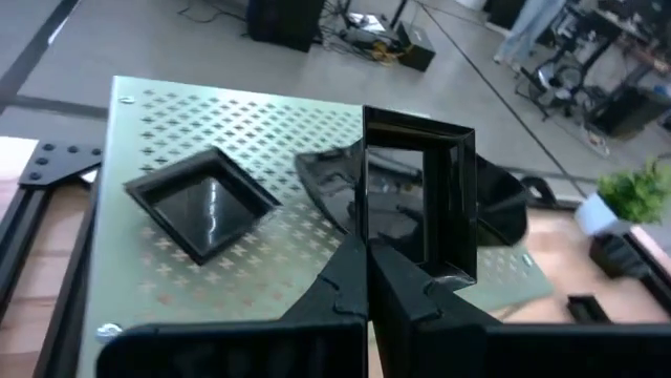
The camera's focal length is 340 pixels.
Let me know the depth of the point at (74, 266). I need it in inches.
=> 11.2 in.
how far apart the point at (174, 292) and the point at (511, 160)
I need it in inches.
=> 119.8 in.
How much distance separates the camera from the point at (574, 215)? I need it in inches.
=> 27.2 in.
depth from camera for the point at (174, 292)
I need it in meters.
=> 0.170 m.
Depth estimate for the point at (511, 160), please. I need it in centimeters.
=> 279.4 cm.
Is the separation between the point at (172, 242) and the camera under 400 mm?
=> Yep.
